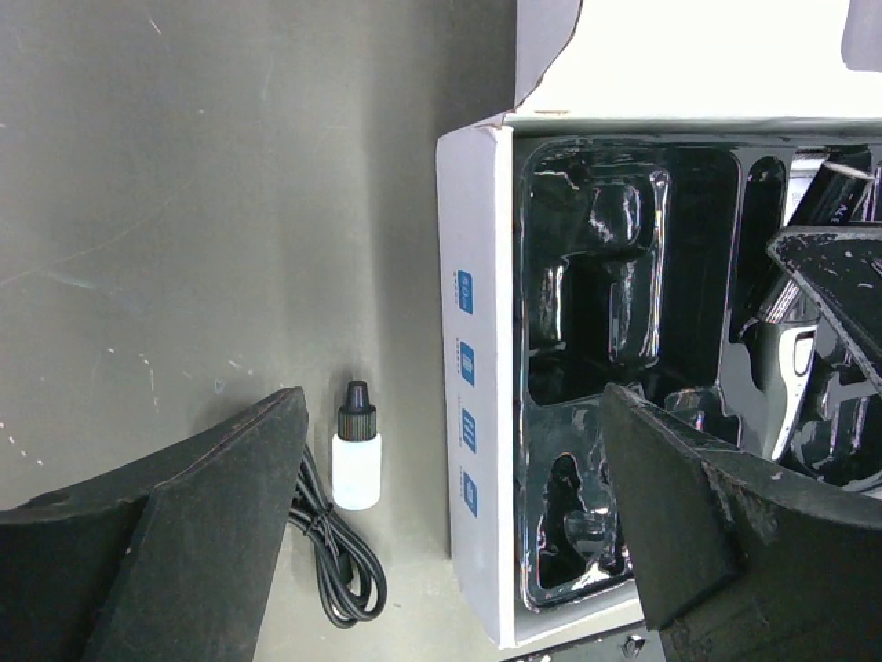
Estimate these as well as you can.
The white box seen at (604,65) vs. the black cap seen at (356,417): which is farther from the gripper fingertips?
The white box.
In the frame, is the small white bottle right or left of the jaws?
Left.
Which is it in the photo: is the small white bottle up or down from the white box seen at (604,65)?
Down.
